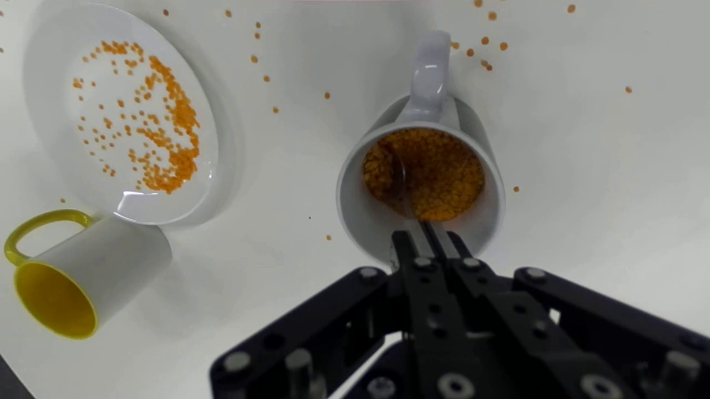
> For my depth test, please say which of the white plate at x=50, y=83 and the apparent spoon at x=401, y=183 is the farther object.
the white plate
> Taking 60 centimetres as the threshold, is the spot at x=392, y=91 beyond it from the camera? (yes/no)
no
> Estimate the distance that separates the desk at x=266, y=183 and the apparent spoon at x=401, y=183. Measure in cm. Roughly is fine.
13 centimetres
> Say how far the spot at x=507, y=93 is from the white plate at x=50, y=83. Measure in cm. Roughly is fine.
37 centimetres
